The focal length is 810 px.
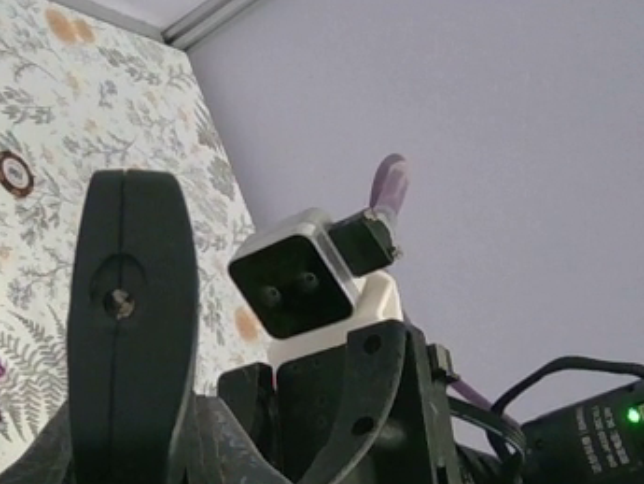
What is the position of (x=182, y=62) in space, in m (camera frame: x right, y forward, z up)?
(-0.174, 0.990, 0.219)

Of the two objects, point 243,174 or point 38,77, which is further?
point 243,174

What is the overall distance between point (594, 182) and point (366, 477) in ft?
2.196

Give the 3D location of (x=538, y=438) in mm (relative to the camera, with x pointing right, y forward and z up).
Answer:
(81, 325, -76)

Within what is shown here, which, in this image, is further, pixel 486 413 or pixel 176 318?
pixel 486 413

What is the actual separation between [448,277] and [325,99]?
252 millimetres

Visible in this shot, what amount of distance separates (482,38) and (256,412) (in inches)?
27.60

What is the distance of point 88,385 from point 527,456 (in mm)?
272

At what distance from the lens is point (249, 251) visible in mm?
320

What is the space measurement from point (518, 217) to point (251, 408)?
64.4 centimetres

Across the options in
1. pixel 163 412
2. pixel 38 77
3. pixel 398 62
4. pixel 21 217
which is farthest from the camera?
pixel 398 62

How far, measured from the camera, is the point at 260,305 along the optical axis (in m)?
0.329

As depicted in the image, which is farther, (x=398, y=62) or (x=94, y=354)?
(x=398, y=62)

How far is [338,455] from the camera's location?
24.3 cm

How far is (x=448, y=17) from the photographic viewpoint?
3.024 ft

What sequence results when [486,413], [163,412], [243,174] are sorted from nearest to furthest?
[163,412] < [486,413] < [243,174]

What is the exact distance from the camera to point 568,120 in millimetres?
874

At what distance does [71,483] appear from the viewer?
92mm

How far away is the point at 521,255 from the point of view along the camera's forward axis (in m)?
0.886

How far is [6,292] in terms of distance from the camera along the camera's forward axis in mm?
550

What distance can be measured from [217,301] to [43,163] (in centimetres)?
24.2

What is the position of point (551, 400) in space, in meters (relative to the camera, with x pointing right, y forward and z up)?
(0.229, 0.870, -0.164)

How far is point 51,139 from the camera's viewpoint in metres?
0.682
